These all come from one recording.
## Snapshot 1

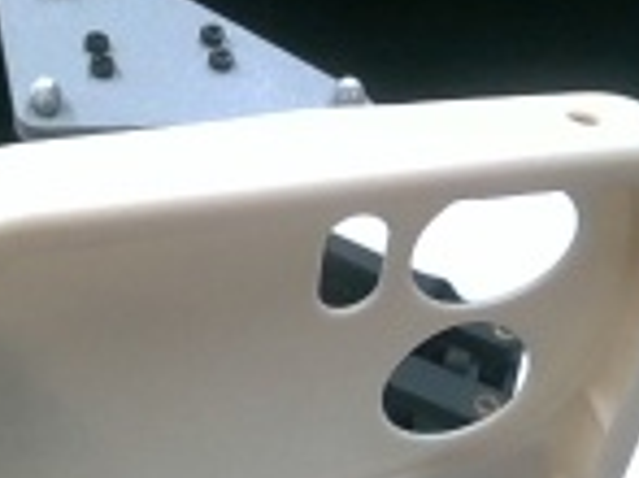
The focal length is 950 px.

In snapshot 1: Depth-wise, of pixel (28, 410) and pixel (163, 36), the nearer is pixel (28, 410).
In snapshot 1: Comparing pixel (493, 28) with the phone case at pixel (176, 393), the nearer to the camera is the phone case at pixel (176, 393).
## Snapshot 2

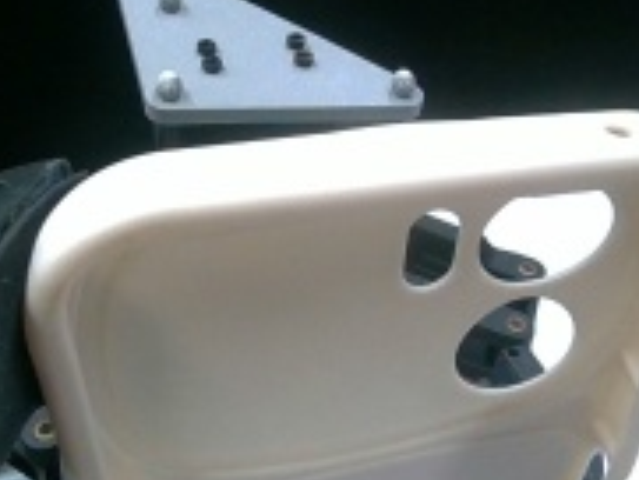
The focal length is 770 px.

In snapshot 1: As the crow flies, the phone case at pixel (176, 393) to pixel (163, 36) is 10 cm.
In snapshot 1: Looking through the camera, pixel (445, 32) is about 127 cm away.
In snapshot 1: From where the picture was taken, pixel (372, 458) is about 10 cm away.
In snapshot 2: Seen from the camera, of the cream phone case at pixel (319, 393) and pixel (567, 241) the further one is pixel (567, 241).
